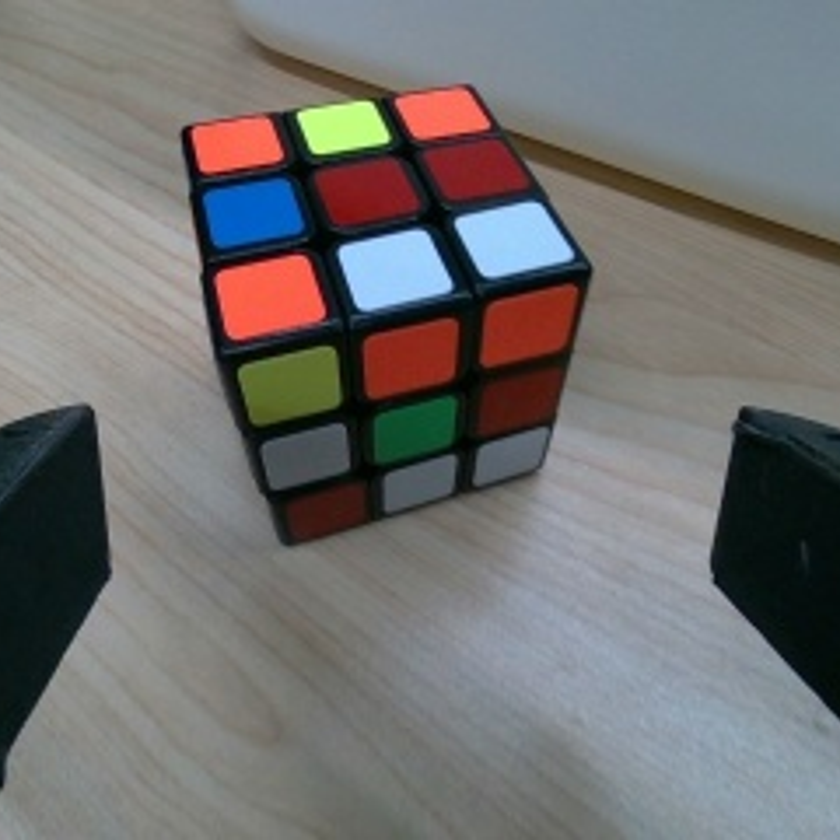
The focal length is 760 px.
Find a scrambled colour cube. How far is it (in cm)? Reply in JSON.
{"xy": [386, 306], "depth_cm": 10.7}
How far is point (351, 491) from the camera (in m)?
0.138
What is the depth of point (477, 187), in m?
0.122
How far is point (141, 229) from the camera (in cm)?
20.8
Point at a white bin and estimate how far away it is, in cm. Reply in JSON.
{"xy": [729, 106], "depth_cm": 17.2}
